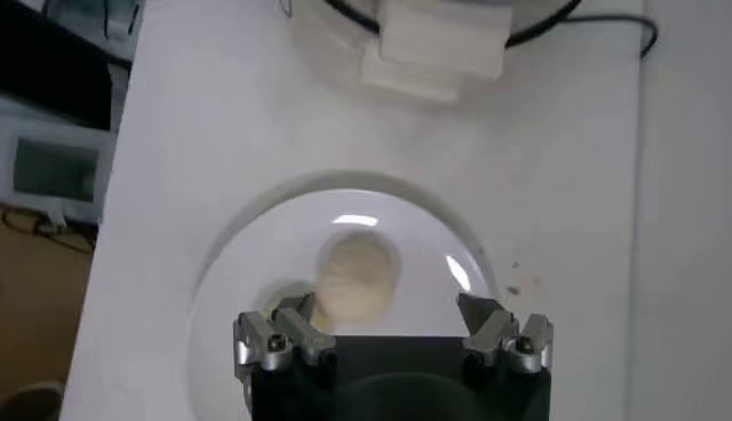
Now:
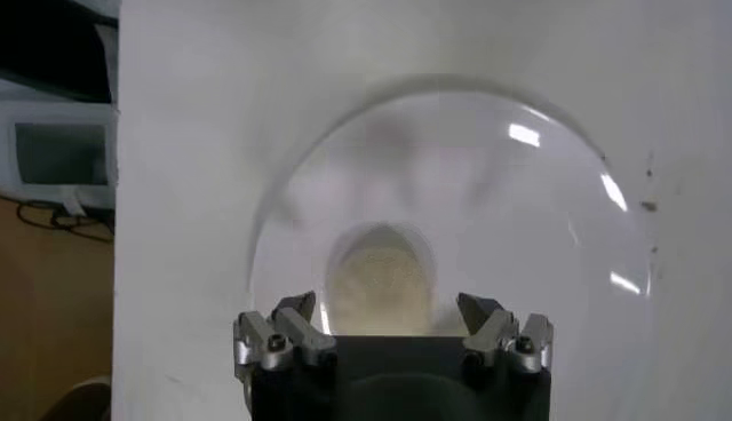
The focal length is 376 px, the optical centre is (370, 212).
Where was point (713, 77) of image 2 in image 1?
[571, 196]
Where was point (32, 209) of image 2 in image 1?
[18, 215]
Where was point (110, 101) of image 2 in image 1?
[109, 128]
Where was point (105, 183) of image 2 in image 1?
[91, 200]
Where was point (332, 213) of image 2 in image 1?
[262, 269]
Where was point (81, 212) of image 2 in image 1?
[63, 222]
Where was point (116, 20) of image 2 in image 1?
[129, 62]
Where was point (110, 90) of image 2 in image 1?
[111, 120]
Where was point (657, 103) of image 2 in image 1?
[528, 211]
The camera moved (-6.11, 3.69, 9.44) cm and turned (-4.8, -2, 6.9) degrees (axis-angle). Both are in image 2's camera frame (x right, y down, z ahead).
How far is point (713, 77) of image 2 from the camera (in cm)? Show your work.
Same point in image 1: (571, 196)
Lens distortion: small
With the camera's turn undone = (571, 196) rotated by (4.8, 2, -6.9) degrees = (585, 138)
Disparity in x = 585 - 713 = -128 px
Pixels from centre = 585 - 370 = 215 px
Depth = (focal length * move right - pixels from centre * move ahead) / disparity = (376 * (-6.11) - 215 * 9.44) / (-128) = (-2297.36 - 2029.6) / (-128) = -4326.96 / (-128) = 33.8 cm
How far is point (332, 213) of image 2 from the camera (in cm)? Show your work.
Same point in image 1: (262, 269)
Lens distortion: small
With the camera's turn undone = (262, 269) rotated by (4.8, 2, -6.9) degrees = (283, 248)
Disparity in x = 283 - 332 = -49 px
Pixels from centre = 283 - 370 = -87 px
Depth = (focal length * move right - pixels from centre * move ahead) / disparity = (376 * (-6.11) - (-87) * 9.44) / (-49) = (-2297.36 - (-821.28)) / (-49) = -1476.08 / (-49) = 30.1 cm
